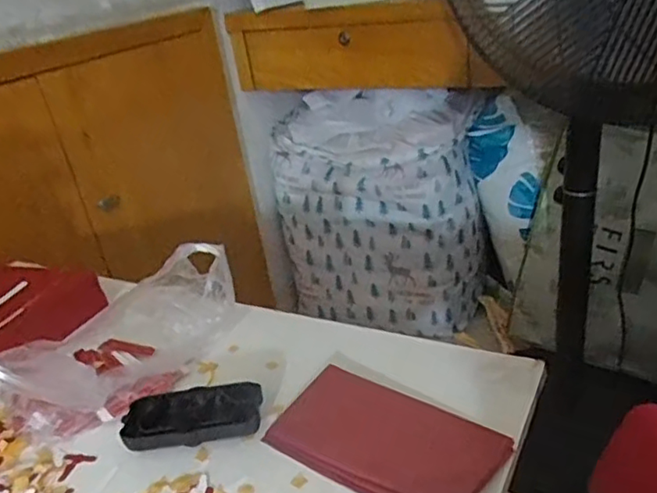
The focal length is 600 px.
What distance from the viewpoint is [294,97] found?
4.804 ft

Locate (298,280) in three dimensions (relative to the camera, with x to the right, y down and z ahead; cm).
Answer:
(-7.5, 8.9, 154.6)

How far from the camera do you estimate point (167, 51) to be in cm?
117.9

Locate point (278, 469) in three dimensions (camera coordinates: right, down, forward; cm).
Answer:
(-3.8, 17.3, 46.2)

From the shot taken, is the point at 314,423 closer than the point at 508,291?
Yes

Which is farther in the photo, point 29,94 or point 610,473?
point 29,94

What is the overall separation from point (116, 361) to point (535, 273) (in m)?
0.941

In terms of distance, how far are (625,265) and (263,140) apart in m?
0.853

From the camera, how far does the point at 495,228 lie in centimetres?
145.7

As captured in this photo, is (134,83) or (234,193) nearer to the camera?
(134,83)

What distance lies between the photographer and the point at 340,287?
150.4 centimetres

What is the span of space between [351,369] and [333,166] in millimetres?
884

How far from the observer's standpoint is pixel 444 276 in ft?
4.689

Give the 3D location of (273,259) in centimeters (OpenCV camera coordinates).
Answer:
(-13.6, 3.5, 152.6)

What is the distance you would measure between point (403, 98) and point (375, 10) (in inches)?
10.24

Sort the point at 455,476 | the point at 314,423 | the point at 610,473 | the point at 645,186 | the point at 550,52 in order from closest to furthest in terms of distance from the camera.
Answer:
the point at 455,476, the point at 314,423, the point at 610,473, the point at 550,52, the point at 645,186

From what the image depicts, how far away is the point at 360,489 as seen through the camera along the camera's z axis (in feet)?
1.411

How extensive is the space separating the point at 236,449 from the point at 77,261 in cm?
67.2

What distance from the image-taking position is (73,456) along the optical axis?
0.506m

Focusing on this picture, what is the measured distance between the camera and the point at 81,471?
48.9 centimetres

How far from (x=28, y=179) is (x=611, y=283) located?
3.409 feet

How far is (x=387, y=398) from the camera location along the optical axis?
0.514 m

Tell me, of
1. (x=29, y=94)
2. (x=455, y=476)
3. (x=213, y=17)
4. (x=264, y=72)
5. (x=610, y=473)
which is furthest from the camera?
(x=264, y=72)
